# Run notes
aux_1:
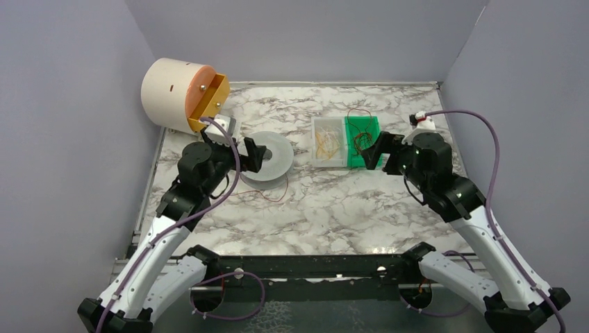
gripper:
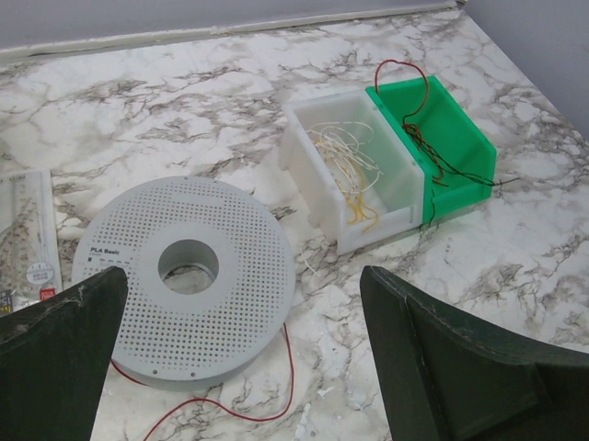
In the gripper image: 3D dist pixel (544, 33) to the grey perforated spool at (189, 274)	773 mm.
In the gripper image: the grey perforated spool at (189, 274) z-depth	421 mm.
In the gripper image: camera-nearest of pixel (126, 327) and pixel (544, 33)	Pixel (126, 327).
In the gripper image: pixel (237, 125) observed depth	542 mm.
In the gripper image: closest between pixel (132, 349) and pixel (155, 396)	Pixel (132, 349).
